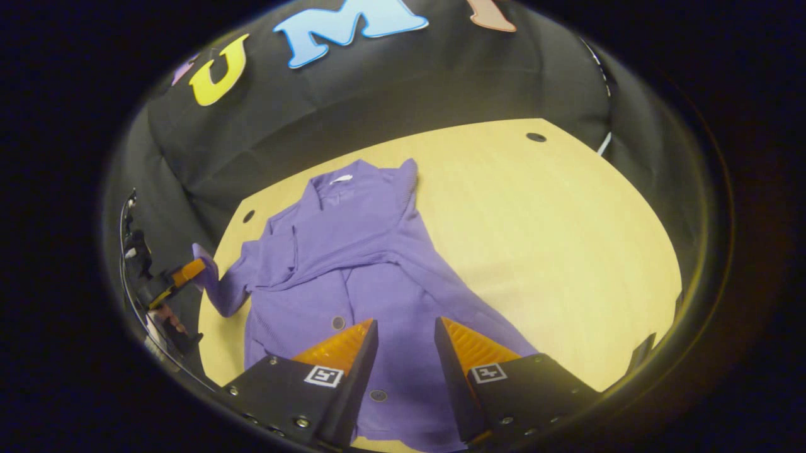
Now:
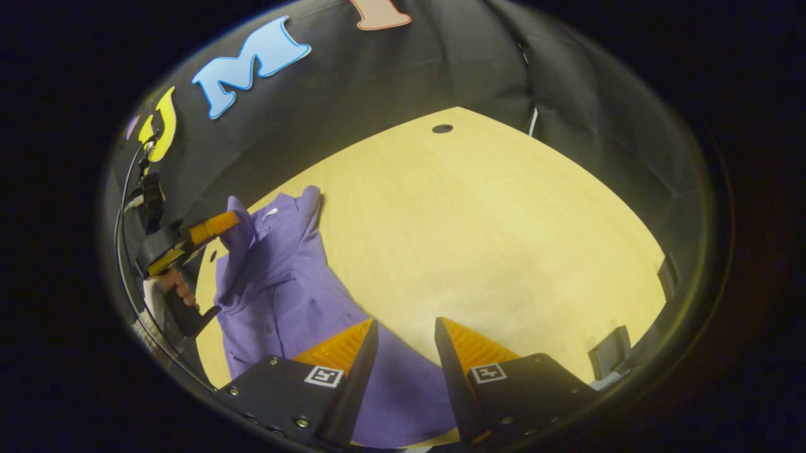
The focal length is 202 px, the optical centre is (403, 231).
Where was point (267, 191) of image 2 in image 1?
[334, 156]
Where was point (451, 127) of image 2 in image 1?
[544, 138]
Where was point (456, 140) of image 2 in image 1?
[548, 151]
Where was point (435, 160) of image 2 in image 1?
[538, 165]
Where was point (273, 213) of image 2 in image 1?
[345, 180]
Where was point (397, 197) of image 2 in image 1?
[509, 193]
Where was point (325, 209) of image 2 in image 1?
[421, 188]
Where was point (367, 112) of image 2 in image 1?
[464, 101]
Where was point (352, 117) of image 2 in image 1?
[449, 102]
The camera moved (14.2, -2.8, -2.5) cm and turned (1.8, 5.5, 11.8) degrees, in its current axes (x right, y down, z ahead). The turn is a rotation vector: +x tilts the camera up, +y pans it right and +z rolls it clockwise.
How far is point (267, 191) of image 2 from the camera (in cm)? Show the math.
In image 1: (334, 156)
Lens distortion: too large to triangulate
Estimated depth: about 55.7 cm
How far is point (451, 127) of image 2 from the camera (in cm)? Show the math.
In image 1: (544, 138)
Lens distortion: too large to triangulate
Estimated depth: about 44.9 cm
